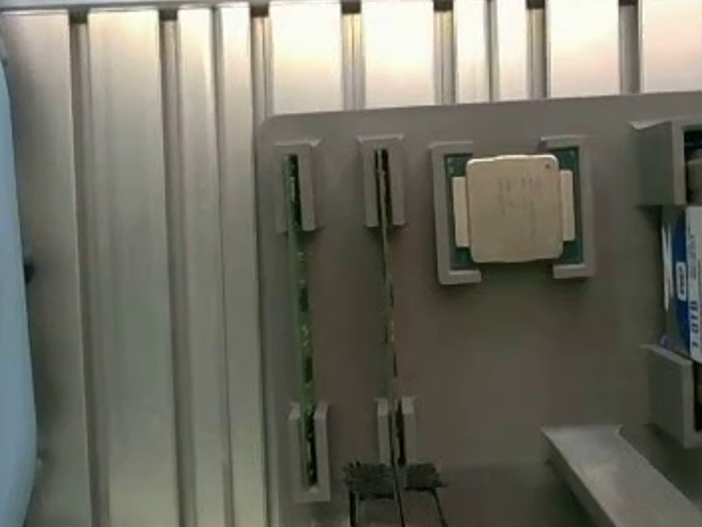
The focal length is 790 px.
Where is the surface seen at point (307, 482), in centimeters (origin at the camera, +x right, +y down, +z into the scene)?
(-1.8, 8.9, 32.2)

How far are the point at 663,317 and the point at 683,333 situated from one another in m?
0.026

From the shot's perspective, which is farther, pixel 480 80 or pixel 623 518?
pixel 480 80

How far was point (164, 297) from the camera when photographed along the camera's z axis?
345 mm

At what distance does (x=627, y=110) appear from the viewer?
12.98 inches

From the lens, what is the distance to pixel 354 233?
33.5cm

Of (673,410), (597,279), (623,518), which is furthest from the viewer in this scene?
(597,279)

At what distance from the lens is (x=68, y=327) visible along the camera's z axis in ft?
1.133

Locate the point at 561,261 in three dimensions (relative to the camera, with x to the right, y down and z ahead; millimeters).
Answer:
(88, -1, 324)

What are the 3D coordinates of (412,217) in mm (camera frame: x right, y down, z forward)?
(26, -20, 332)

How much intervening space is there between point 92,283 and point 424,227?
0.483 ft

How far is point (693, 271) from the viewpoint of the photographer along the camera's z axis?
11.68 inches

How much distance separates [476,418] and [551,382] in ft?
0.118

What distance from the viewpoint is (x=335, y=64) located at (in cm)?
33.7

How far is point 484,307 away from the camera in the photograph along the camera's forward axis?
13.19 inches

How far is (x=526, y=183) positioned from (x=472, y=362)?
3.14 inches

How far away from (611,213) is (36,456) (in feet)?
0.856

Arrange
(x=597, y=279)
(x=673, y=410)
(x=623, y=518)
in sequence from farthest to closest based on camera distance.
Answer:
(x=597, y=279) → (x=673, y=410) → (x=623, y=518)

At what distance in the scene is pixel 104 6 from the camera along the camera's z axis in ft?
1.108

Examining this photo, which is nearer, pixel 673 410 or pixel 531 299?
pixel 673 410

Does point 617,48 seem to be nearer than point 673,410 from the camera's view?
No

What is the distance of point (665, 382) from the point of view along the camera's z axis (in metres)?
0.318

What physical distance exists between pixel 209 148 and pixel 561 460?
198 mm
